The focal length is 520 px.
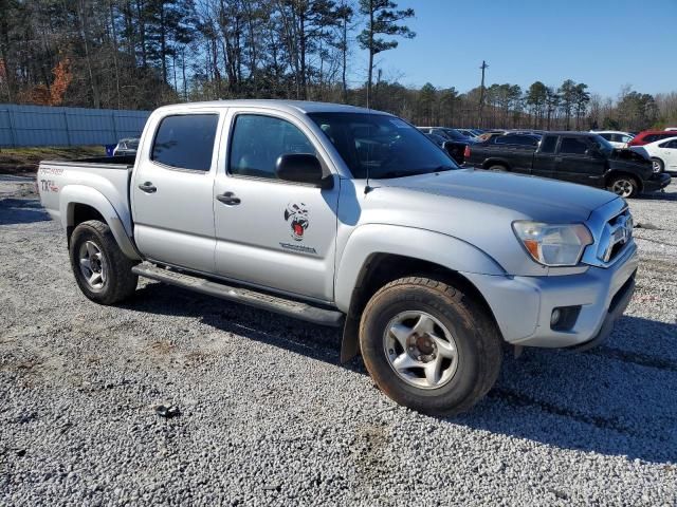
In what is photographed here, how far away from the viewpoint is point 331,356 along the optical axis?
13.4 ft

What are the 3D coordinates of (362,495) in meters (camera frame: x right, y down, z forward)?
(0.12, 1.19, 2.54)

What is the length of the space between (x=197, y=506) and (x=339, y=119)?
2.76m

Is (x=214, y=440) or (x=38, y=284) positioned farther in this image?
(x=38, y=284)

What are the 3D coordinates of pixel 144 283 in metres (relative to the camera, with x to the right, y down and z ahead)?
(-2.23, 0.35, 5.95)

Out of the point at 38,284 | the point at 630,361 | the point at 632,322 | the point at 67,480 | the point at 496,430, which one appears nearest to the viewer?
the point at 67,480

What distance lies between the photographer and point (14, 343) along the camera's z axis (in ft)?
14.2

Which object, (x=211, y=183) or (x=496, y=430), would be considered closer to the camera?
(x=496, y=430)

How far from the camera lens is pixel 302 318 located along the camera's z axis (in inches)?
141

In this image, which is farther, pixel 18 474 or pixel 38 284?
pixel 38 284

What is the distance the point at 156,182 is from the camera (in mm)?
4441

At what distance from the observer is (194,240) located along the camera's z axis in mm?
4266

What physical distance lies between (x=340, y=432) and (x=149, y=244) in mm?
2564

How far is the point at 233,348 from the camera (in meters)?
4.24

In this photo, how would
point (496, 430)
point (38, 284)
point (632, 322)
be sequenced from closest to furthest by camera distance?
point (496, 430) → point (632, 322) → point (38, 284)

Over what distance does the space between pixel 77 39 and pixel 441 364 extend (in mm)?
51073

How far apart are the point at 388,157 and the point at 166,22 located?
47.8 metres

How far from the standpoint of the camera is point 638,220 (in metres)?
10.5

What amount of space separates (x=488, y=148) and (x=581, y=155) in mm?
2452

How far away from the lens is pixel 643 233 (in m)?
9.02

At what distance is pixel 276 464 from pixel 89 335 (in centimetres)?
254

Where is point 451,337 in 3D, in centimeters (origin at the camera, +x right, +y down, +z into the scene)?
(67, 50, 307)

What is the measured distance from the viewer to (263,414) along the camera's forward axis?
3.25 m
